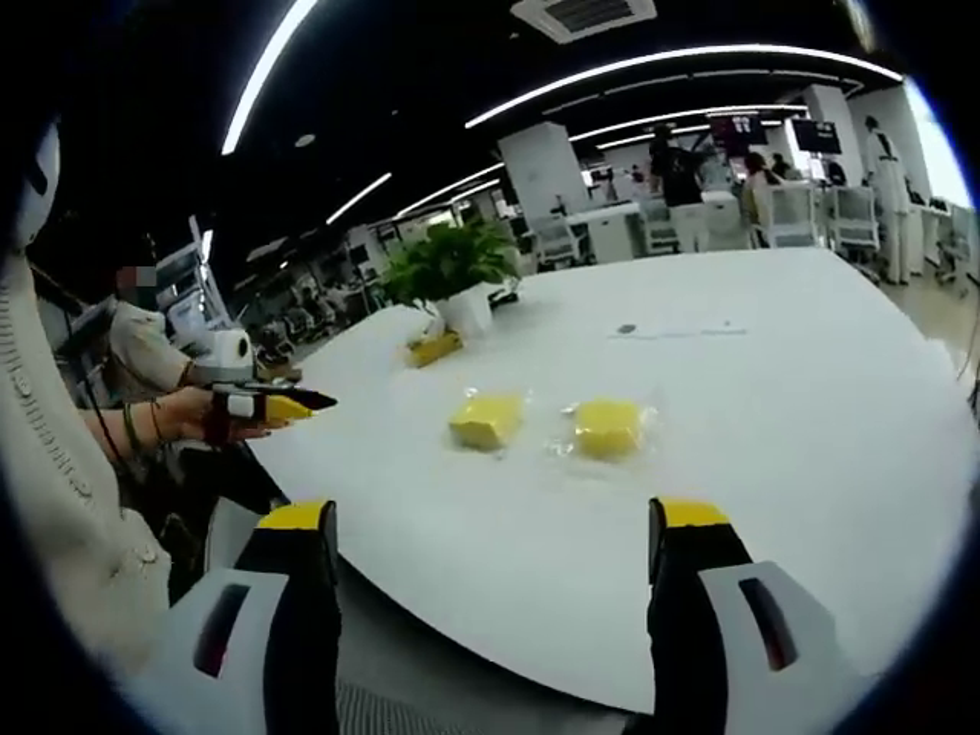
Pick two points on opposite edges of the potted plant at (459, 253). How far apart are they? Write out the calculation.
Actual size ≈ 26.2 cm
Edges: (433, 307), (476, 222)
Size in the image = sqrt((476 - 433)^2 + (307 - 222)^2) = 95 px
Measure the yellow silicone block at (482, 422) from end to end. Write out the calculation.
Actual size ≈ 10.1 cm
Edges: (450, 422), (519, 422)
Size in the image = 519 - 450 = 69 px
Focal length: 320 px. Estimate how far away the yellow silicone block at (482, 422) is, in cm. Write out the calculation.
Depth = focal length * actual size / size in the image = 320 * 10.1 / 69 = 46.8 cm
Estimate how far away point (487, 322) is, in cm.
92.3
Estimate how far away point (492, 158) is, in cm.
500.0
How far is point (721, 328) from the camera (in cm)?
48.9
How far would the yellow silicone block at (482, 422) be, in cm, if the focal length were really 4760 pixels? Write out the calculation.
Depth = focal length * actual size / size in the image = 4760 * 10.1 / 69 = 696.8 cm
